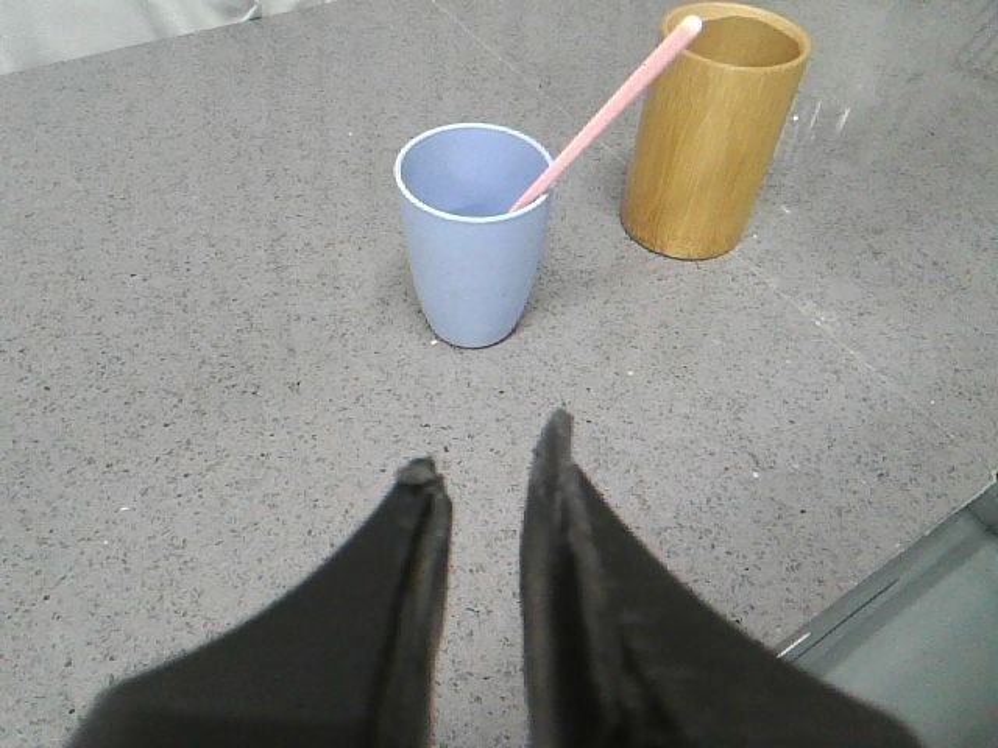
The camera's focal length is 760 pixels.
What's the grasp width for the blue cup?
=> About 6.8 cm.
Measure how far the blue cup at (x=476, y=253) and the thin pale pink chopstick at (x=555, y=167) are from each other.
=> About 5.5 cm.
From the image, estimate how long the blue cup really is.
=> About 11.9 cm.
